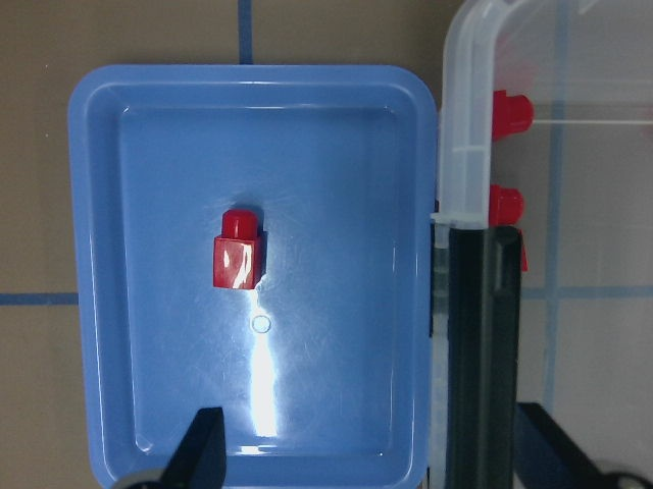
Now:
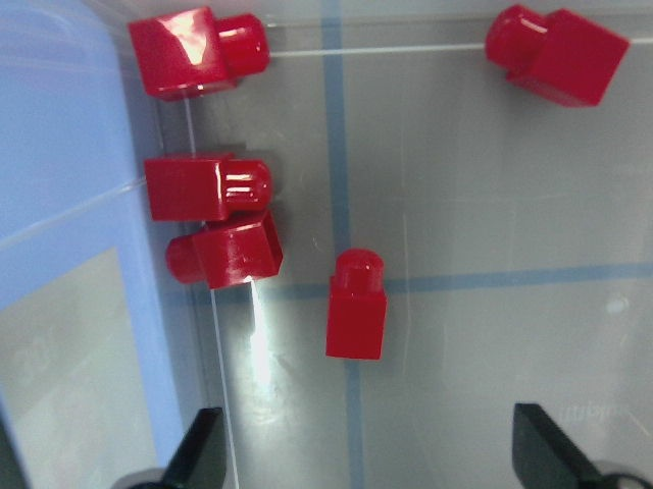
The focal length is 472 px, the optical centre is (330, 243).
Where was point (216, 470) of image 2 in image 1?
on the gripper
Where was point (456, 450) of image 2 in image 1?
out of view
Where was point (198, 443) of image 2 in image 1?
on the gripper
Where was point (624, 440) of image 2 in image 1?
out of view
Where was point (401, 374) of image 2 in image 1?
out of view
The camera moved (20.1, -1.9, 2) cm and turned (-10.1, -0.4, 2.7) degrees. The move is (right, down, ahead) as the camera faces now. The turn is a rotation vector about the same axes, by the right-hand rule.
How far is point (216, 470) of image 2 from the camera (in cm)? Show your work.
Match in image 1: it moves with the camera, so can't triangulate
Depth by eye ≈ 13.6 cm
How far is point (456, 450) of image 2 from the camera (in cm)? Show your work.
Match in image 1: out of view, so can't triangulate
Depth by eye ≈ 32.2 cm
